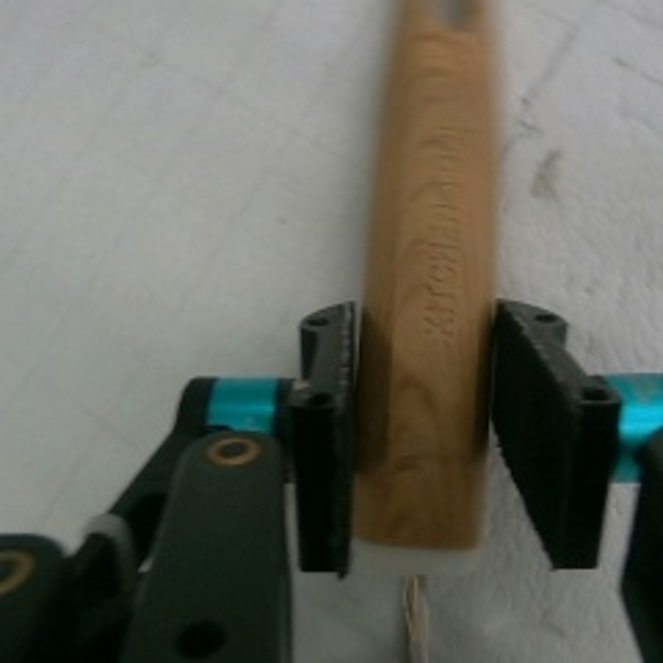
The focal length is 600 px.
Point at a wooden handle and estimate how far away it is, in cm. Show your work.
Location: (429, 319)
Edge pixels: (367, 270), (491, 277)
Apparent span = sqrt((491 - 367)**2 + (277 - 270)**2) = 124 px
Real span ~ 2.0 cm
Depth = focal length * real span / apparent span = 600 * 2.0 / 124 = 9.7 cm
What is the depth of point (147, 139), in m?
0.126
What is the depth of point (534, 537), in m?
0.110
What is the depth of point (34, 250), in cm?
12.5
